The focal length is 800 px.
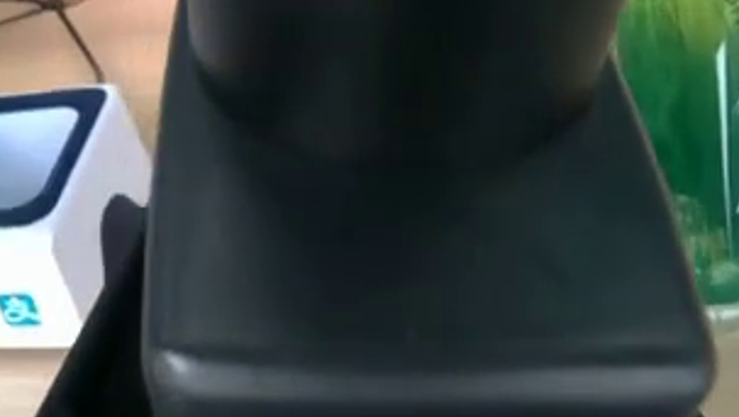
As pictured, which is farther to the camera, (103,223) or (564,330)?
(103,223)

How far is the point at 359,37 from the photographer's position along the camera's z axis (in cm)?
5.6

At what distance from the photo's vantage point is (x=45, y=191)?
31.2 cm

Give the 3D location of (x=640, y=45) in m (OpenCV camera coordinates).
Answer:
(0.076, -0.047, 0.238)

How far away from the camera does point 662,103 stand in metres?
0.241

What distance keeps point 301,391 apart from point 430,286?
0.039 ft

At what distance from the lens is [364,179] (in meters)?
0.062

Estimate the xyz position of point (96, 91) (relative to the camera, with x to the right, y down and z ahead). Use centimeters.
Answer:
(-12.8, -5.4, 36.1)

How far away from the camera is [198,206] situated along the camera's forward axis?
0.195 feet

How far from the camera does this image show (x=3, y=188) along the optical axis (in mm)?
322

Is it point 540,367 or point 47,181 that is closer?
point 540,367

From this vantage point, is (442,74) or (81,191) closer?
(442,74)

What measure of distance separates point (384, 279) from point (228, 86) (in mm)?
20

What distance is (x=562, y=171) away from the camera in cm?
6.5

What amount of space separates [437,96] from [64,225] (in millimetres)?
274

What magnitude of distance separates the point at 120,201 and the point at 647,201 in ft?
1.026

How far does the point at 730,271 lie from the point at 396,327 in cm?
24.1

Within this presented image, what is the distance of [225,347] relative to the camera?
0.171 ft

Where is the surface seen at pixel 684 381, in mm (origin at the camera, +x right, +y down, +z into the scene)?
(21, 12, 56)

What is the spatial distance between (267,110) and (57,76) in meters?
0.538

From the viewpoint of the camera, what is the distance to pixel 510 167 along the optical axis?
65 mm
